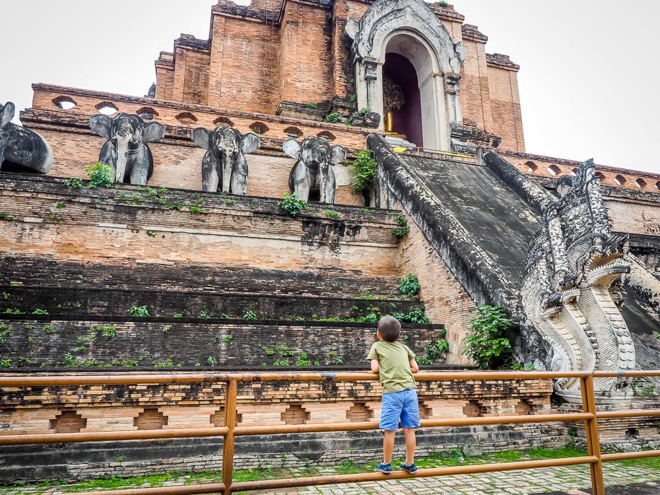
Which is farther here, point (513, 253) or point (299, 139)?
point (299, 139)

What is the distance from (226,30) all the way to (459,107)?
28.7 feet

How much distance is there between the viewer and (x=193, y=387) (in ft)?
15.4

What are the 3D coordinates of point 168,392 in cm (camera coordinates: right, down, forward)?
(-150, 135, 464)

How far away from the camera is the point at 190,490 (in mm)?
2406

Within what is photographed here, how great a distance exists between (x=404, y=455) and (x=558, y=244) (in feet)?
9.80

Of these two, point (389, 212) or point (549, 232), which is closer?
point (549, 232)

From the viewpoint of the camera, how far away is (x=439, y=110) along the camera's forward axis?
17.1m

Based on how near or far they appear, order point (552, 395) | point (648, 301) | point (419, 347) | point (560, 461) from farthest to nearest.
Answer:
point (648, 301), point (419, 347), point (552, 395), point (560, 461)

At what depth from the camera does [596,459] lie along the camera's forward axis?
319 centimetres

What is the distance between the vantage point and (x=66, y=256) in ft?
25.8

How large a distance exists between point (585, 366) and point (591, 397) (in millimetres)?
2325

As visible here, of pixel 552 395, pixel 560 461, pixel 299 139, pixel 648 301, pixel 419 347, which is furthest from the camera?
pixel 299 139

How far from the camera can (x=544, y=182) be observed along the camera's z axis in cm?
1435

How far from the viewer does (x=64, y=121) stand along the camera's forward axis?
1154 cm

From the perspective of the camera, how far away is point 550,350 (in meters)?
5.65

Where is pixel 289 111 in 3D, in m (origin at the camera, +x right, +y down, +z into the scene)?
(-1.30, -4.35, 15.95)

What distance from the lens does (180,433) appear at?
251 cm

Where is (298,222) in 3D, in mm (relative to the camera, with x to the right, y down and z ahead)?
(-575, -466, 9156)

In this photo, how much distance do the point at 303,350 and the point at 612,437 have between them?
3558 mm

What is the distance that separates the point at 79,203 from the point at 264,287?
3368 millimetres

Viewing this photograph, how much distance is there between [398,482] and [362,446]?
65 centimetres

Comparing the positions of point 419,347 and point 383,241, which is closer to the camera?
point 419,347
